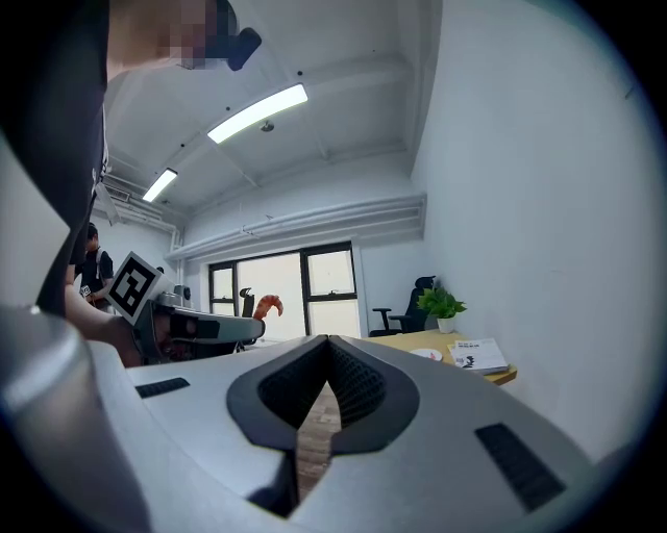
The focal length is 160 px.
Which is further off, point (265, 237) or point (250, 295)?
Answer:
Point (265, 237).
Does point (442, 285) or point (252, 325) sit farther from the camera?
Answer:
Point (442, 285).
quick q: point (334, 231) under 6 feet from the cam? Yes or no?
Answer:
No.
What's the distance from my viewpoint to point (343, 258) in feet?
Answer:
About 8.6 feet.
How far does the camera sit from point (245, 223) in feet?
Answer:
About 8.8 feet.
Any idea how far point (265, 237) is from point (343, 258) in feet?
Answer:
About 4.8 feet.
